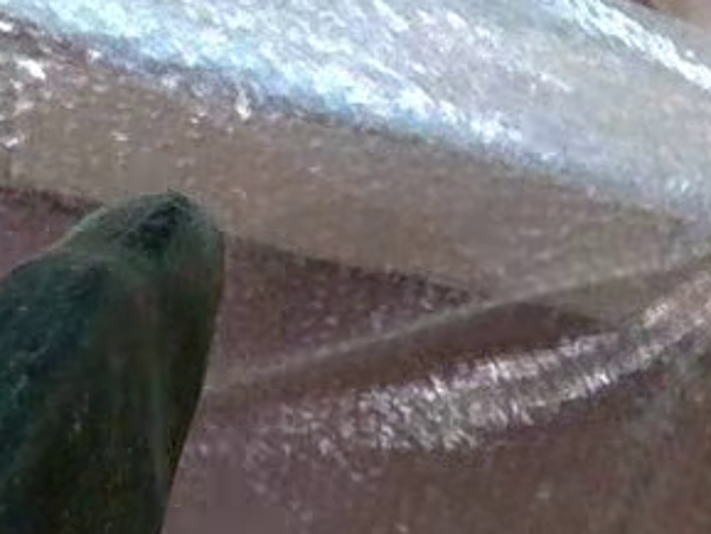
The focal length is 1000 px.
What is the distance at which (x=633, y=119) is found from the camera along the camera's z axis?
410 mm

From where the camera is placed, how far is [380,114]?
0.390 metres

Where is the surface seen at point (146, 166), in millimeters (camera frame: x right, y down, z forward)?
(-87, -42, 415)

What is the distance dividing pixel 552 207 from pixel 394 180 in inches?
2.58

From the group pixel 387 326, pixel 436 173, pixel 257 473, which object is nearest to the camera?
pixel 436 173

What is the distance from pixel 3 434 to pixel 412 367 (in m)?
0.397

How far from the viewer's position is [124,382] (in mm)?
77

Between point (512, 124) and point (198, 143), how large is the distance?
128mm

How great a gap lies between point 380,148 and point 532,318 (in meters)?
0.103

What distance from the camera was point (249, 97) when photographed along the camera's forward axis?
39.3 centimetres

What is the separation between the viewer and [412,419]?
0.472 m

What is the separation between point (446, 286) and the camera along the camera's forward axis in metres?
0.425

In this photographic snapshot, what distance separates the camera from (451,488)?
0.488 metres

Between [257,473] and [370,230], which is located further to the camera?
[257,473]

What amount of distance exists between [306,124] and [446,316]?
4.22 inches

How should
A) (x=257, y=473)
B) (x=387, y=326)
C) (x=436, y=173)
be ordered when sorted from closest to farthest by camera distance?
(x=436, y=173) → (x=387, y=326) → (x=257, y=473)

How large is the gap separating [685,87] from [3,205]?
0.309 meters

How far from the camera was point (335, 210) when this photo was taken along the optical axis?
41.0 centimetres

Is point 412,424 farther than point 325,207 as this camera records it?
Yes

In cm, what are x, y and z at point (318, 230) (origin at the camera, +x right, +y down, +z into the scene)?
(-1.5, -1.6, 41.6)

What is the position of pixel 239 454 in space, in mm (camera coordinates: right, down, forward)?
(-58, 93, 514)

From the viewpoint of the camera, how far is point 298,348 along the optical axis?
46.1cm

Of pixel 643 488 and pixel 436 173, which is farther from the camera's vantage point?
pixel 643 488
